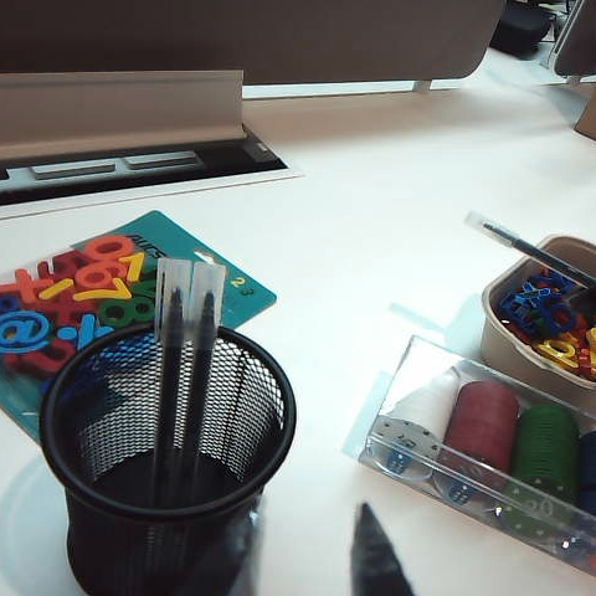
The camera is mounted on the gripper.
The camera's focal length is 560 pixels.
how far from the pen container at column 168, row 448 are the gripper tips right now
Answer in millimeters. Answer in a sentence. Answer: From the fingertips, the distance to the pen container at column 168, row 448 comes to 160 millimetres.
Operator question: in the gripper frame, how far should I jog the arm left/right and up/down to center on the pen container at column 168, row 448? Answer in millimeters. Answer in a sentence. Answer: The sideways and vertical offset from the gripper's axis to the pen container at column 168, row 448 is 73 millimetres left and 89 millimetres down.
